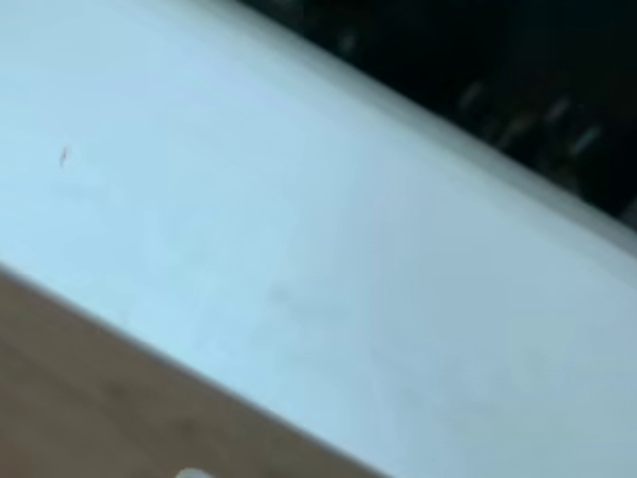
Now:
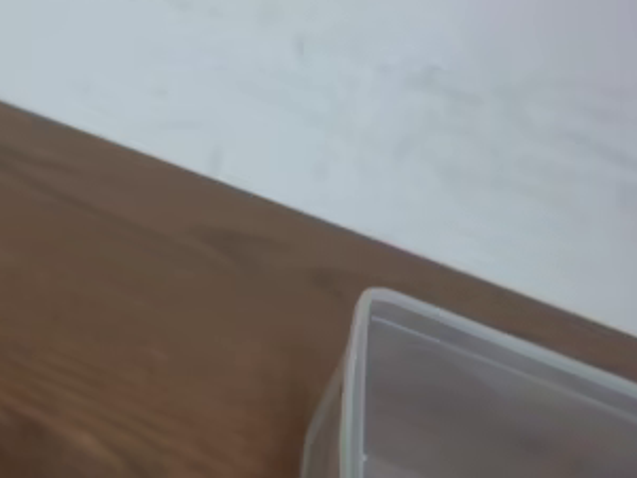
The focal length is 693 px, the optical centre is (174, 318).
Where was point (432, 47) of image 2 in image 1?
[279, 278]
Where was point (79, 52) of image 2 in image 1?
[32, 230]
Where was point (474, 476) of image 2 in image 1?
out of view
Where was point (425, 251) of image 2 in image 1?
[268, 409]
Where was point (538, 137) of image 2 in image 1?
[347, 347]
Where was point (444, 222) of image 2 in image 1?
[282, 391]
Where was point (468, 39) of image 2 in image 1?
[303, 277]
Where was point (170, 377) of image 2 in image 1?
out of view
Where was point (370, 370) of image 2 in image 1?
out of view
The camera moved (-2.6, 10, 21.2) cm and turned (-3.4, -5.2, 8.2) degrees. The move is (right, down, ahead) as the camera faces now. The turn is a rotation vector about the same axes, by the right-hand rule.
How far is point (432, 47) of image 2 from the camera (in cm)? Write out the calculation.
Same point in image 1: (279, 278)
Lens distortion: small
Corrected for the turn = (279, 278) rotated by (3.4, 5.2, -8.2) degrees = (335, 216)
Disparity in y = 216 - 47 = 169 px
Pixels from centre = 216 - 318 = -102 px
Depth = (focal length * move down - pixels from centre * move ahead) / disparity = (693 * 10 - (-102) * 21.2) / 169 = (6930 - (-2162.4)) / 169 = 9092.4 / 169 = 53.8 cm
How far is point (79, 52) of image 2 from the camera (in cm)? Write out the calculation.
Same point in image 1: (32, 230)
Lens distortion: small
Corrected for the turn = (32, 230) rotated by (3.4, 5.2, -8.2) degrees = (82, 206)
Disparity in y = 206 - 52 = 154 px
Pixels from centre = 206 - 318 = -112 px
Depth = (focal length * move down - pixels from centre * move ahead) / disparity = (693 * 10 - (-112) * 21.2) / 154 = (6930 - (-2374.4)) / 154 = 9304.4 / 154 = 60.4 cm
